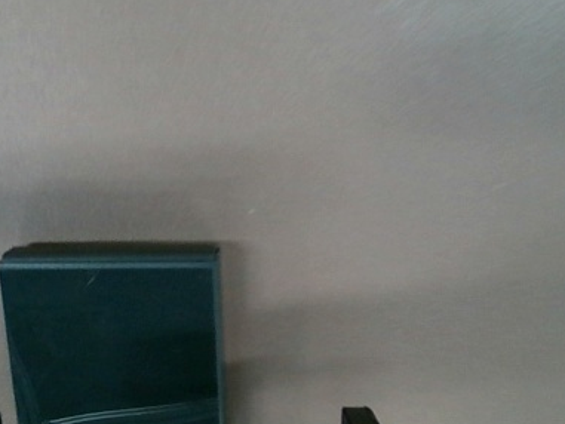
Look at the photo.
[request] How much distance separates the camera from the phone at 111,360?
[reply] About 17.6 centimeters
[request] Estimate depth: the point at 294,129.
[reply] About 17.9 centimeters
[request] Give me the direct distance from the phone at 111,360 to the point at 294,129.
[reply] About 9.2 centimeters
